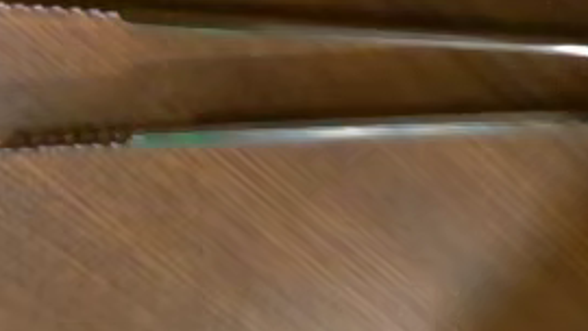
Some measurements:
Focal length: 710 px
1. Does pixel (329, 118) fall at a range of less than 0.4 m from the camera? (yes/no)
Yes.
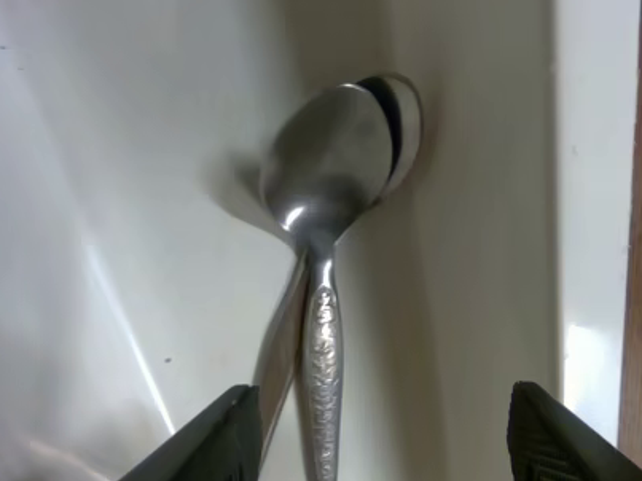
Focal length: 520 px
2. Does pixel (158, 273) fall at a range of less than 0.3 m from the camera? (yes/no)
Yes.
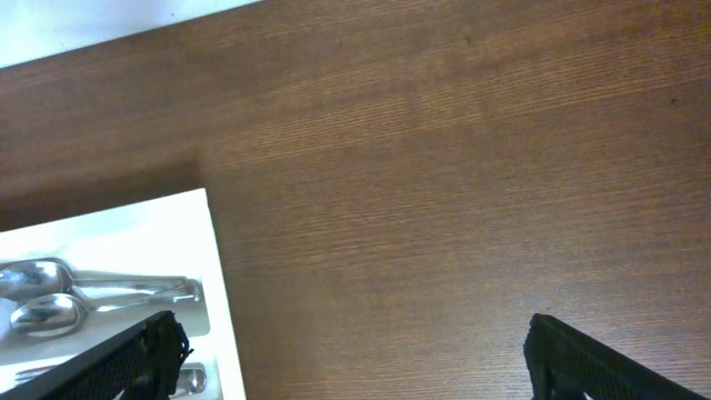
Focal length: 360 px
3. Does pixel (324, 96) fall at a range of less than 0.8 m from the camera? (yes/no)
Yes.
